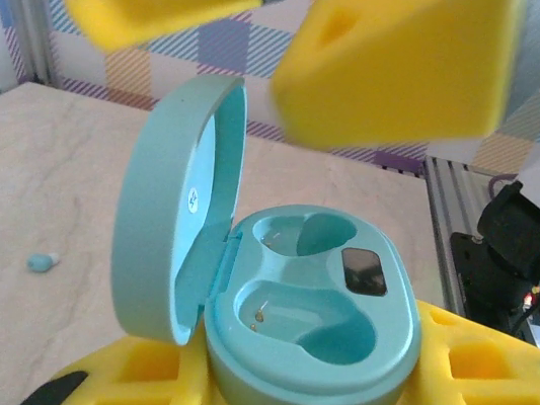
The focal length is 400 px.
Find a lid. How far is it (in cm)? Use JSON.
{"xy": [177, 203], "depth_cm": 5.0}
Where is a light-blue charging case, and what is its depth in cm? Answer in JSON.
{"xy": [301, 292], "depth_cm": 7.4}
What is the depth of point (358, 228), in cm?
9.6
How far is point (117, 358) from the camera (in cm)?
6.2
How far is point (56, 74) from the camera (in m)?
0.747
